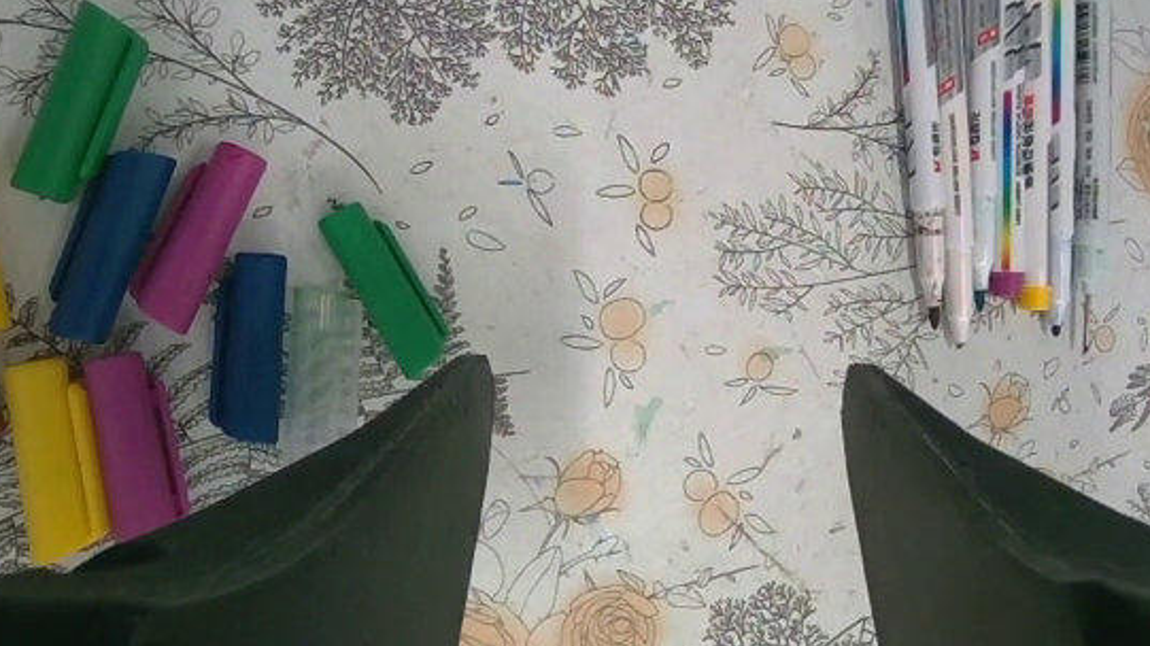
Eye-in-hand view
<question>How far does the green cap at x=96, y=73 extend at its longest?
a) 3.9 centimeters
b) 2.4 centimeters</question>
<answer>a</answer>
